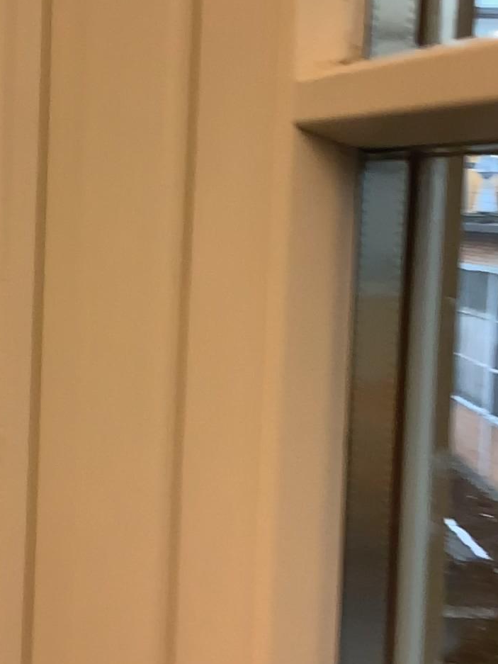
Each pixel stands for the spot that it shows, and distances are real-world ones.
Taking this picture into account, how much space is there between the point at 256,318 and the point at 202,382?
50 mm

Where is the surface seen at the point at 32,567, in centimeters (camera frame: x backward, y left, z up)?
(-62, 12, -13)

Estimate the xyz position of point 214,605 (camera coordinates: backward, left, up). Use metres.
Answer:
(-0.46, 0.01, -0.11)

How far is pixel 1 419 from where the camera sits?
0.62 m

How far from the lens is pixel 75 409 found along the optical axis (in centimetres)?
57

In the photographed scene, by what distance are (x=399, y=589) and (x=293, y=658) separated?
0.18 feet

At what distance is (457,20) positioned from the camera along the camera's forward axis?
1.58 ft

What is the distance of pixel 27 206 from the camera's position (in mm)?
610

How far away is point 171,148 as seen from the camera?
483mm

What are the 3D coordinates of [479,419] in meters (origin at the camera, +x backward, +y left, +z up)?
(-0.77, -0.15, -0.06)

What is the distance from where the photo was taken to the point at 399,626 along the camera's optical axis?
1.48 ft

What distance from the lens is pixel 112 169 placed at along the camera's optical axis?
0.53 m

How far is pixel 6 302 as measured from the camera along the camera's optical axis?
0.61 metres

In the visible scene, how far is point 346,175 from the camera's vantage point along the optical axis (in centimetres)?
40
